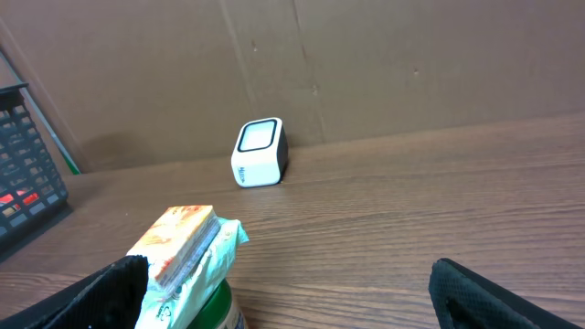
Q1. I need to know: is the spot at pixel column 174, row 297 over 0.13 meters from the camera? Write 1 for yes and 0 for no.
A1. 1

Q2. Compare the spot at pixel column 302, row 204 with the spot at pixel column 320, row 43: which one is closer to the camera? Answer in a sentence.
A2. The spot at pixel column 302, row 204 is closest.

Q3. Measure the straight-line distance from the spot at pixel column 299, row 205 to the spot at pixel column 302, row 204. Tell me briefly.
A3. About 0.004 meters, straight-line.

Q4. I'd like the distance from the camera to the spot at pixel column 402, row 230. Tell me briefly.
A4. About 0.356 meters from the camera.

Q5. How far into the scene is the spot at pixel column 191, row 145, counting from the camera? Answer in a sentence.
A5. I'd estimate 0.764 meters.

Q6. What's the 3D distance the spot at pixel column 174, row 297 to the spot at pixel column 191, row 145? Answer in a sentence.
A6. It's about 0.603 meters.

